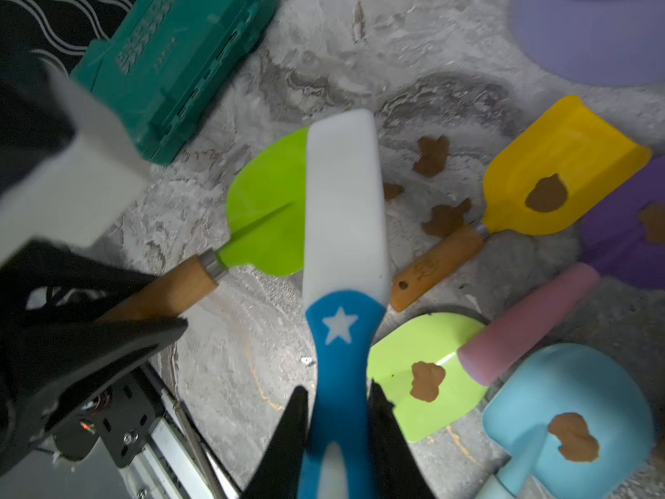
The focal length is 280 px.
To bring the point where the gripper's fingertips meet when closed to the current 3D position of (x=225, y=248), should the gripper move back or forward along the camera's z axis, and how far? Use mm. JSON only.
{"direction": "forward", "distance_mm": 65}

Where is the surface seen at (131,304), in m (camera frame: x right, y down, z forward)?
(-0.101, 0.026, 0.143)

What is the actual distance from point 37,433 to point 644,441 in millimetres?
297

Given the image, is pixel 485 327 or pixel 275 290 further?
pixel 275 290

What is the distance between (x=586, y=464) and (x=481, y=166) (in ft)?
0.653

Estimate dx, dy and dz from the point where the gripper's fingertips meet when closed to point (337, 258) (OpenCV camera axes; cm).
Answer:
(-0.1, -4.6, 1.1)

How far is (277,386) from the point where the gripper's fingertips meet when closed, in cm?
18.2

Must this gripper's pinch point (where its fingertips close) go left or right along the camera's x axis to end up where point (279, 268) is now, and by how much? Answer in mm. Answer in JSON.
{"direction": "left", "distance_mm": 33}

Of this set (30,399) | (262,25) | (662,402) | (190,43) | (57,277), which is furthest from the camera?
(262,25)

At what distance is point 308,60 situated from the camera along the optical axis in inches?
11.97

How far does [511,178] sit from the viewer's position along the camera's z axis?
21.2 centimetres

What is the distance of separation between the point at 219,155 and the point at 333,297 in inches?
11.27

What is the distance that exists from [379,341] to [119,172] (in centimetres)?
20.7

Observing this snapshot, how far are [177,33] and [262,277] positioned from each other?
0.872 ft

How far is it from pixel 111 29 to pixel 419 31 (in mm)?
441

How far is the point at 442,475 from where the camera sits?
0.203 m

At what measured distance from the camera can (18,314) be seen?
0.344 feet

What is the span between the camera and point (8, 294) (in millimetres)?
103

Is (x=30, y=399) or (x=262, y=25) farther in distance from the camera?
(x=262, y=25)

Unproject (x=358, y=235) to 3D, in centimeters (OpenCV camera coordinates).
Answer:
(1.0, -0.5, 10.7)

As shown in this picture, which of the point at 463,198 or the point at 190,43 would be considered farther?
the point at 190,43

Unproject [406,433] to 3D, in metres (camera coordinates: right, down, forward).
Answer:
(0.056, 0.130, 0.214)

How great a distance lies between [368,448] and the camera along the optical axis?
0.074 m

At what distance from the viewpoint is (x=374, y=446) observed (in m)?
0.071

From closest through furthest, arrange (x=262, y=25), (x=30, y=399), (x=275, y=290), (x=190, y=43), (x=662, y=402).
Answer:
(x=30, y=399) < (x=662, y=402) < (x=275, y=290) < (x=190, y=43) < (x=262, y=25)

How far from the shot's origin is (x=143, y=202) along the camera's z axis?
35.6cm

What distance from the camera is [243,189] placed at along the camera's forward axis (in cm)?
17.3
